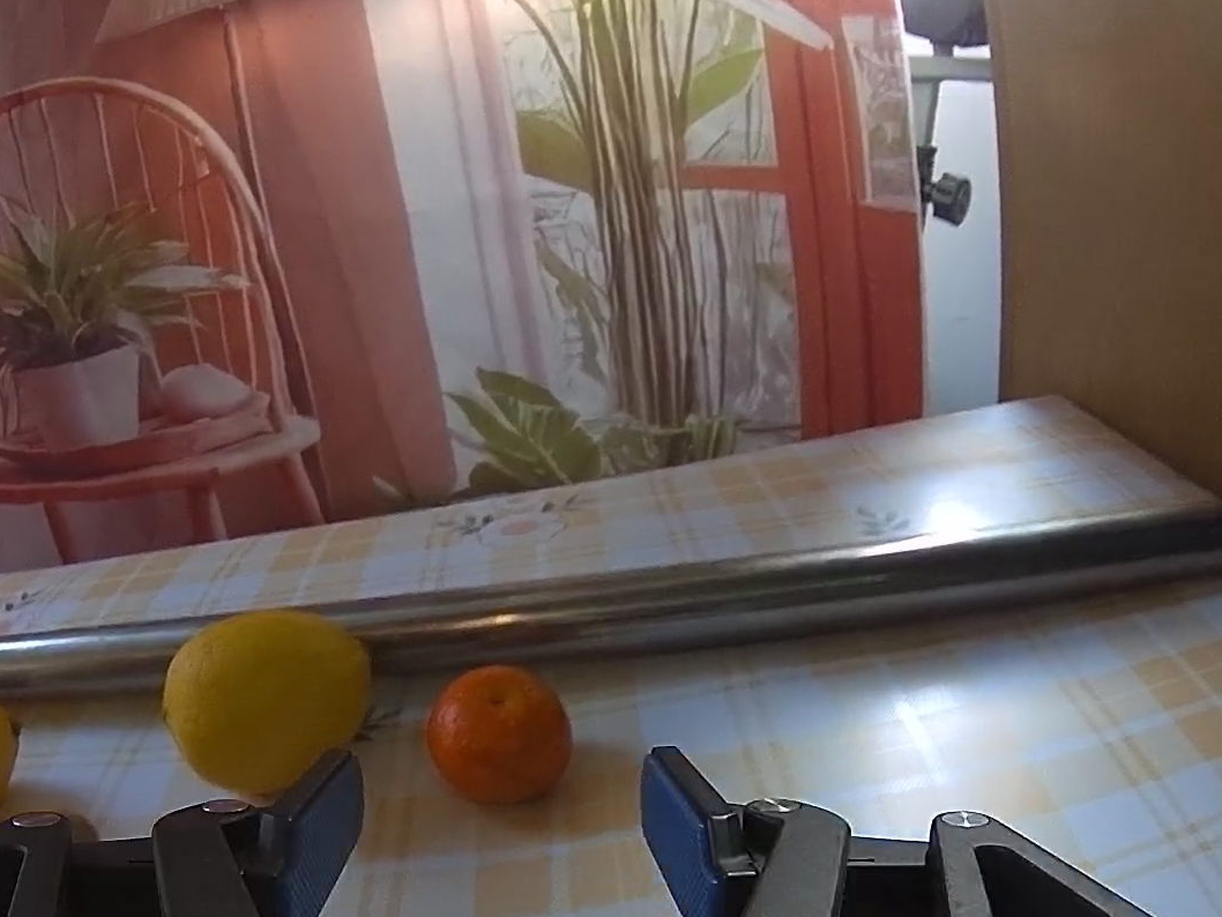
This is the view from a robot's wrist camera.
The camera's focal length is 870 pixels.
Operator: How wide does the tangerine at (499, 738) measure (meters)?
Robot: 0.040 metres.
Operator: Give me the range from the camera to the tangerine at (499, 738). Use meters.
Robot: 0.223 metres.
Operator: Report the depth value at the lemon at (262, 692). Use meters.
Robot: 0.231 metres.
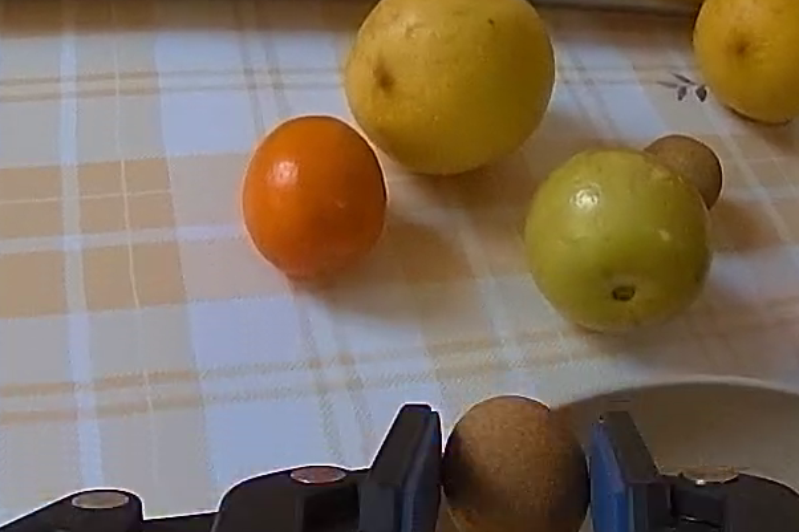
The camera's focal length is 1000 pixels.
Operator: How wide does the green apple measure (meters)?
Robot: 0.045 metres.
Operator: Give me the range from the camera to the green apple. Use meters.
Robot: 0.237 metres.
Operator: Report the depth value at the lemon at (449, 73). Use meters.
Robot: 0.251 metres.
